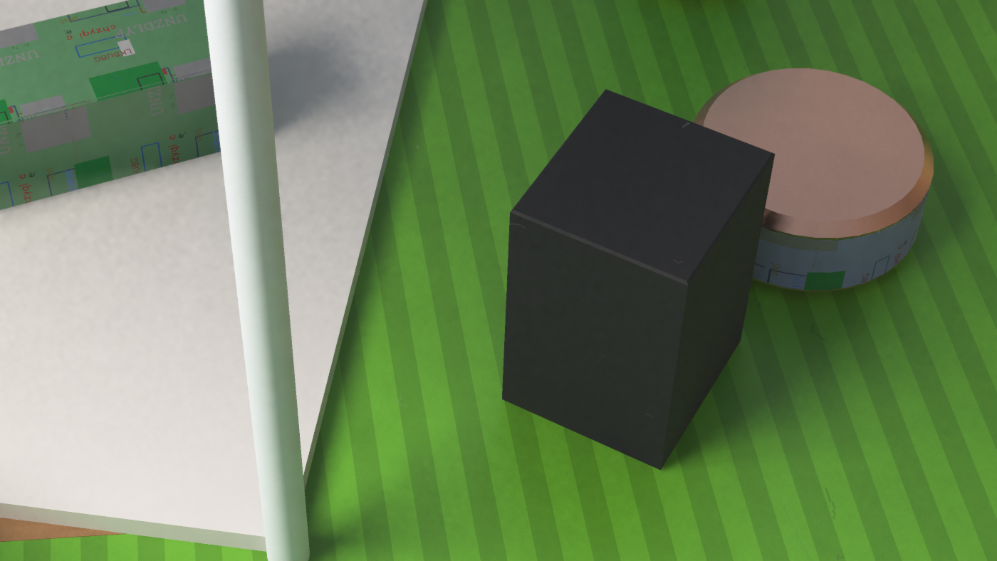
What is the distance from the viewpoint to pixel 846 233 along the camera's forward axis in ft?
2.089

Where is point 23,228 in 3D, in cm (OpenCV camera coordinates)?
(-16.5, -1.8, 66.1)

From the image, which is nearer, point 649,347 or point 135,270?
point 649,347

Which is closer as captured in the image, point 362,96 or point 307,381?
point 307,381

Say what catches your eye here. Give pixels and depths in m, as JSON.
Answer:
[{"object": "box", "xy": [632, 275], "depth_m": 0.551}]

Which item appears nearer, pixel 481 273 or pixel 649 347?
pixel 649 347

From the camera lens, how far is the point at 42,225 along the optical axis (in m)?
0.662

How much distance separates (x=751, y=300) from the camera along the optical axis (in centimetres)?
65.8

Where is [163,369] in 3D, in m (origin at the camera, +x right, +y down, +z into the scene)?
(-0.109, 0.029, 0.620)

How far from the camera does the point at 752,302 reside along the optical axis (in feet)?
2.157

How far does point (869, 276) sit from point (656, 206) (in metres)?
0.127

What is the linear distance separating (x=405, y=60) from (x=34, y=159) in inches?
5.86

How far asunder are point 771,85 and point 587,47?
9.3 cm

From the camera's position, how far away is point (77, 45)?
0.667 metres

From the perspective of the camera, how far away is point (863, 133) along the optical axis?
0.665 m

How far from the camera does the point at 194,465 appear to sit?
594mm

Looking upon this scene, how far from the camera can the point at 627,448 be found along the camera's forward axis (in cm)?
60.8

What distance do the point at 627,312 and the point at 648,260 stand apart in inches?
0.90
